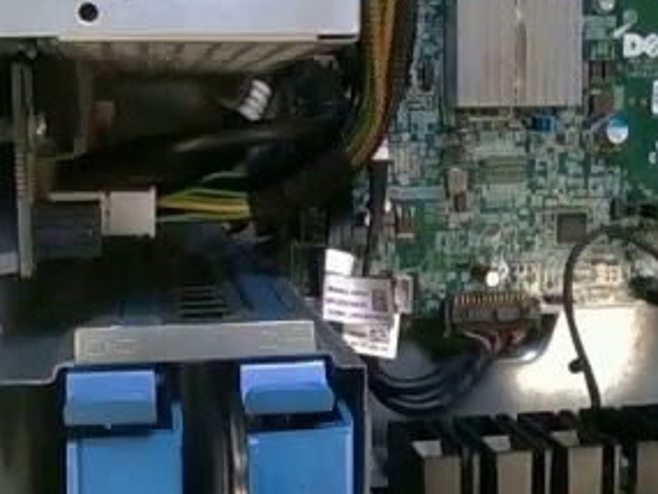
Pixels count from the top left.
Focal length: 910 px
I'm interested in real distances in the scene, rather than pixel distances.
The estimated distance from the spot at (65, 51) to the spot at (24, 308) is 5.8 centimeters.
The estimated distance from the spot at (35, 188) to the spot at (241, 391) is 5.9 centimeters.
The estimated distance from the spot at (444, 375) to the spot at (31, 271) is 17.3 centimeters.
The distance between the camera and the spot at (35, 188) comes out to 17.9 centimeters.
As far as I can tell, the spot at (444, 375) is 30.9 centimeters from the camera.
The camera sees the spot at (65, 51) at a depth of 16.2 centimeters.
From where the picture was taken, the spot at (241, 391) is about 16.4 centimeters away.
